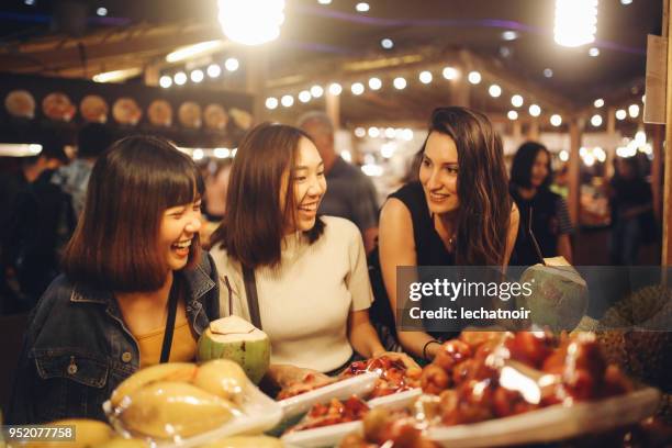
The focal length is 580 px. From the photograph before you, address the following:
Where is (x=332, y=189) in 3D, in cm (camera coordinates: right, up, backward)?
(-3, 27, -459)

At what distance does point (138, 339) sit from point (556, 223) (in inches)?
136

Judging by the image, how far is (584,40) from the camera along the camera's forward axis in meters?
3.71

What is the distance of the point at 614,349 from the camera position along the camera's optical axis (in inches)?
61.4

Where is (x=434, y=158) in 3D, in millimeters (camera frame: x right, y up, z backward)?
(400, 266, -2371)

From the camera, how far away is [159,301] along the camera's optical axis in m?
1.92

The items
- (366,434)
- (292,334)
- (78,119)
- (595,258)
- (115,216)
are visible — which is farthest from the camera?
(595,258)

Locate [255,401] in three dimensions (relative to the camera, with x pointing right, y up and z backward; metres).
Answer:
(-0.18, -0.39, -1.28)

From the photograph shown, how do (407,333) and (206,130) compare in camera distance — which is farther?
(206,130)

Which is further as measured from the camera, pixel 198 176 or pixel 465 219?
pixel 465 219

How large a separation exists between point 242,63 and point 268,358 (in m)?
8.01

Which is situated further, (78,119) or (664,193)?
(78,119)

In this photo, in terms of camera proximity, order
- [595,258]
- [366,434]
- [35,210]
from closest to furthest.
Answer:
1. [366,434]
2. [35,210]
3. [595,258]

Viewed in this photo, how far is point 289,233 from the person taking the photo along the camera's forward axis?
233 centimetres

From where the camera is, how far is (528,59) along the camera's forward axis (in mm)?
12555

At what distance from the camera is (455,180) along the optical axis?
92.1 inches

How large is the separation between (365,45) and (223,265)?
7.87 m

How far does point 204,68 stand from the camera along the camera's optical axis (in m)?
9.52

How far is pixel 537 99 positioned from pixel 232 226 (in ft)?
33.8

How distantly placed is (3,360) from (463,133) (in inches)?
97.8

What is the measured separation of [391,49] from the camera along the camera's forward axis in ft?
28.6

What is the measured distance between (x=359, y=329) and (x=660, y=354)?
45.3 inches

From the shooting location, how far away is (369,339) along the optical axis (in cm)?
235
